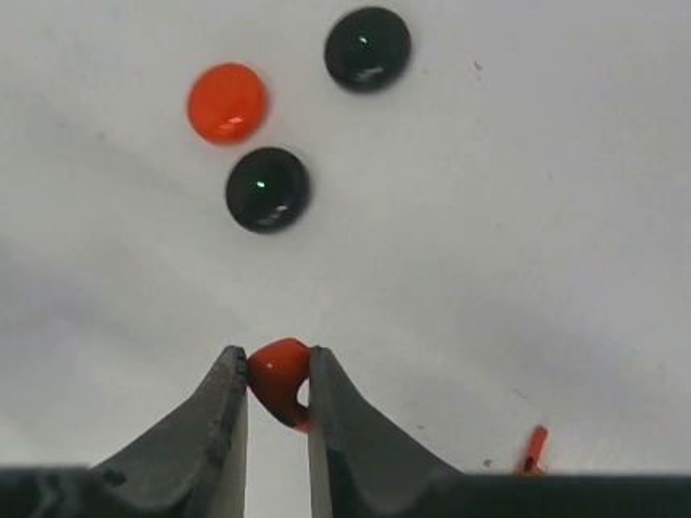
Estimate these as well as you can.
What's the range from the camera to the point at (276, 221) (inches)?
13.4 in
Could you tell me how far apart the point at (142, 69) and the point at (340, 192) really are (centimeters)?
16.6 cm
